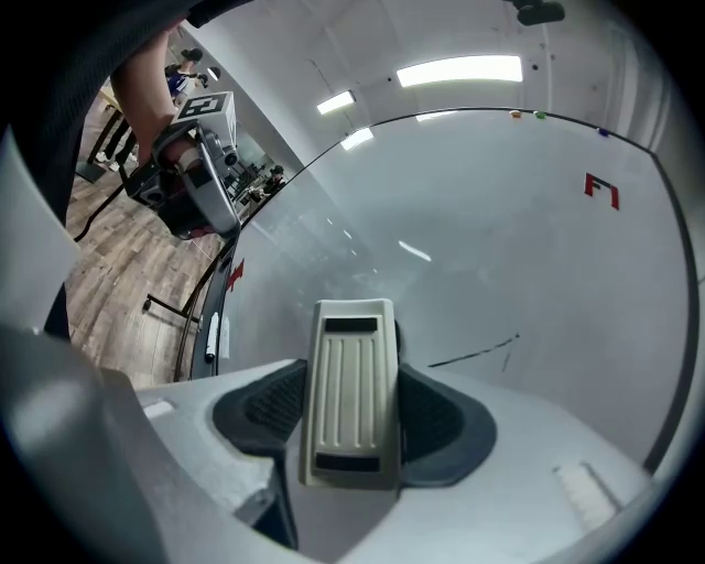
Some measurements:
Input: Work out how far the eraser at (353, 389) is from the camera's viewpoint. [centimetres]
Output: Its depth is about 7.7 centimetres.
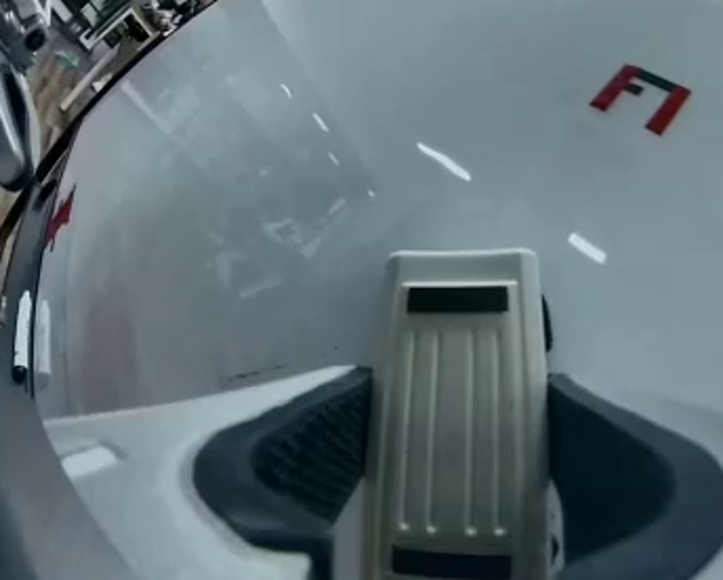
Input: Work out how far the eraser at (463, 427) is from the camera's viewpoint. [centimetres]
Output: Its depth is about 8.5 centimetres.
